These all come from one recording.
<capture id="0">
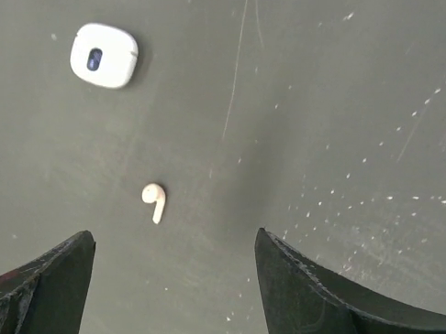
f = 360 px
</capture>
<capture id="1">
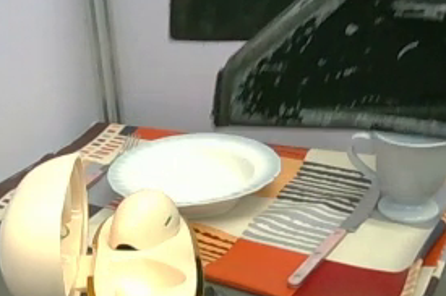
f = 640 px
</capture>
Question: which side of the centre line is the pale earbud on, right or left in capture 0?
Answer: Left

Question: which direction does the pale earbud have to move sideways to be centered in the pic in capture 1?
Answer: Right

